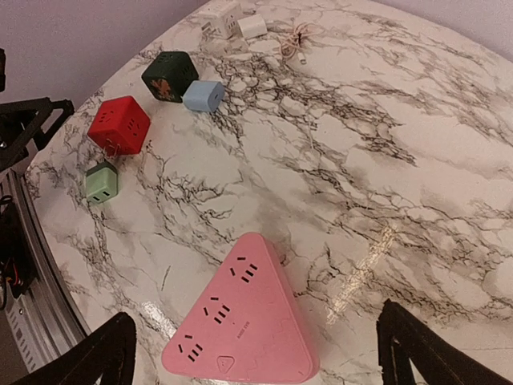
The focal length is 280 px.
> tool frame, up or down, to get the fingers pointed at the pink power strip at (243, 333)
down
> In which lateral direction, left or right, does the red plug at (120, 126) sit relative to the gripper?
left
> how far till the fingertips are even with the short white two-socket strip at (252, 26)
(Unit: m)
0.418
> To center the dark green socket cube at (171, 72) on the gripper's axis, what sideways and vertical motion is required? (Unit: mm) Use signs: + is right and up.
-106, 81
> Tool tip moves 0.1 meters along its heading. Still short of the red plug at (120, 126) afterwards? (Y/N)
Y
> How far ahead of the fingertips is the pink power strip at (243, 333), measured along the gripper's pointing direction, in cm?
6.7
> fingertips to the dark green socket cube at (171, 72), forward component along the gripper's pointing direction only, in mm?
320
